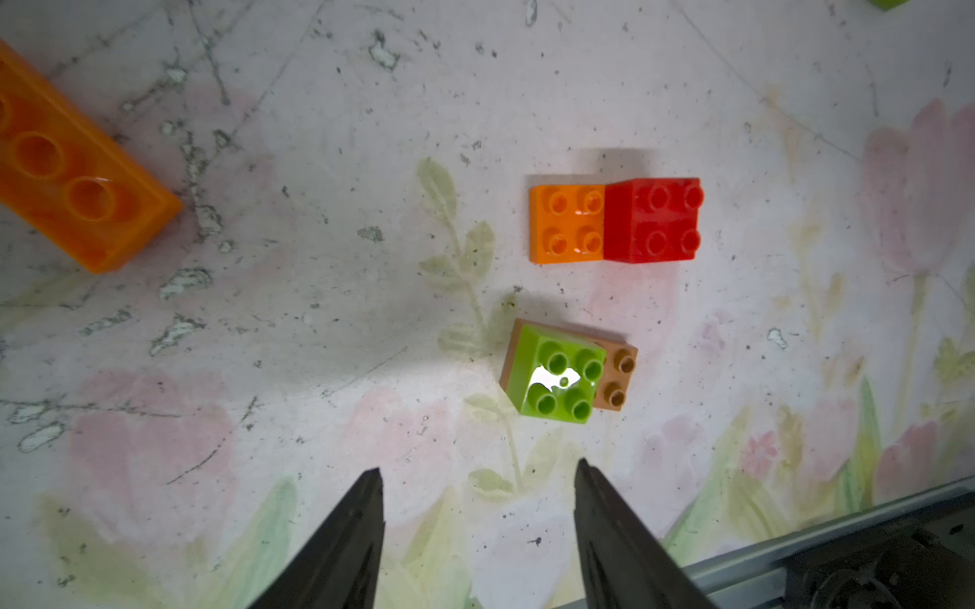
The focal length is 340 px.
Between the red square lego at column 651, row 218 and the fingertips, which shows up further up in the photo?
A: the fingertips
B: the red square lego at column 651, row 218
B
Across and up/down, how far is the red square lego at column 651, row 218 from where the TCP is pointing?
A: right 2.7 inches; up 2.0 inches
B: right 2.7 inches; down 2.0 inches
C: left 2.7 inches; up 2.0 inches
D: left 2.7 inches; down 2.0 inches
A
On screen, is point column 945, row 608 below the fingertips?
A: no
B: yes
B
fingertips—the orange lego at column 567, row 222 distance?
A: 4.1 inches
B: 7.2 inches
A
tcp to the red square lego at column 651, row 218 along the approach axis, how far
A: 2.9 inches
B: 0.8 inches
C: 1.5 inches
A
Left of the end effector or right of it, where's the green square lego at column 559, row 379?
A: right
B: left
A
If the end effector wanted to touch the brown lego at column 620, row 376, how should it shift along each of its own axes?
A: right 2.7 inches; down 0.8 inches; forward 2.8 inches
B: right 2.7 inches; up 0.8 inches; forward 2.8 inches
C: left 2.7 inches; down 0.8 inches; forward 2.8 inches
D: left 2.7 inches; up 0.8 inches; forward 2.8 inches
A
